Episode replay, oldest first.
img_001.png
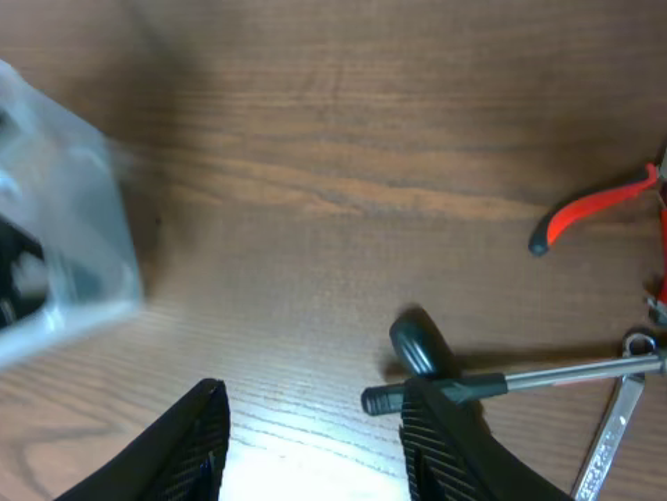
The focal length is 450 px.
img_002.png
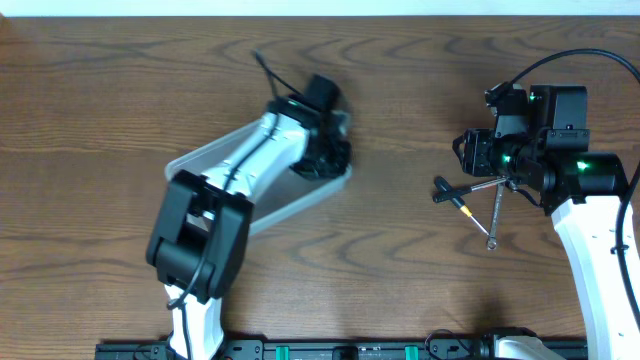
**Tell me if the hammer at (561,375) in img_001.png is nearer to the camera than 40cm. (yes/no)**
yes

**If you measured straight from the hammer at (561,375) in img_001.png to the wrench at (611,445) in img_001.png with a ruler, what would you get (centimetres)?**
roughly 5.0cm

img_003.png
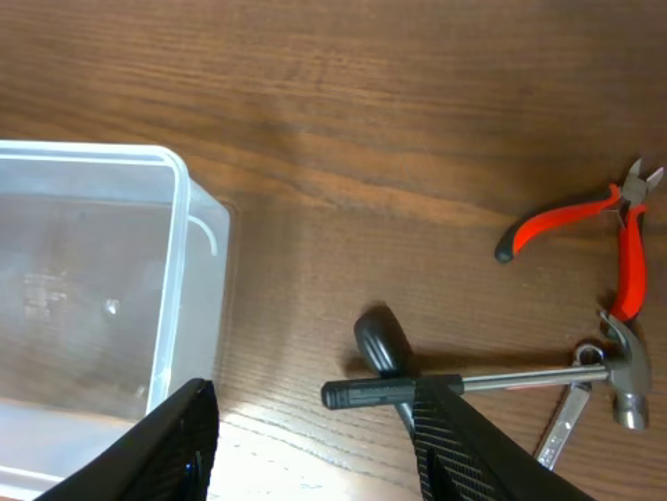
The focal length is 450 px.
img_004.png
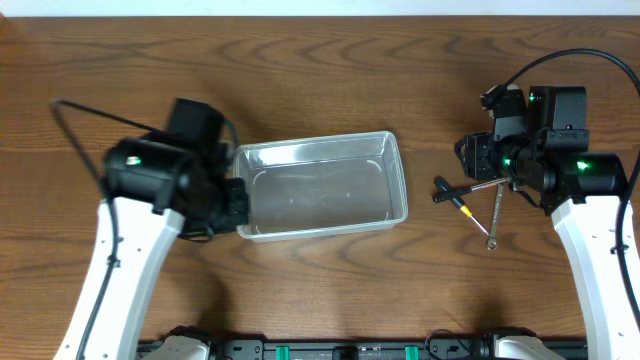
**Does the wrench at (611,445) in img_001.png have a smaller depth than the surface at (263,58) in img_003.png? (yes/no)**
yes

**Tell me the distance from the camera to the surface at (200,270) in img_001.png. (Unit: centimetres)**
roughly 33.6cm

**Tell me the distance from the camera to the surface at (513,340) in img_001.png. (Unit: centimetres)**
roughly 28.3cm

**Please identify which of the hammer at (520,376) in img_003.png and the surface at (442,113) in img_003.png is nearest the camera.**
the hammer at (520,376) in img_003.png

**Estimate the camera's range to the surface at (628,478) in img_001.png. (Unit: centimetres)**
roughly 26.1cm

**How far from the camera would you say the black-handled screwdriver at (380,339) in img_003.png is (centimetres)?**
roughly 28.2cm

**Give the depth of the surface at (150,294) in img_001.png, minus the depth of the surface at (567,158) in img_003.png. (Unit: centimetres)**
4.6cm

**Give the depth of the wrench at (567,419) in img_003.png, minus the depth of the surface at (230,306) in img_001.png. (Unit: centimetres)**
-5.6cm

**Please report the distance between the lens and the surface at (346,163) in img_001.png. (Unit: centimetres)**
roughly 32.2cm

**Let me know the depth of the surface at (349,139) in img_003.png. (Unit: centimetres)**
roughly 31.9cm

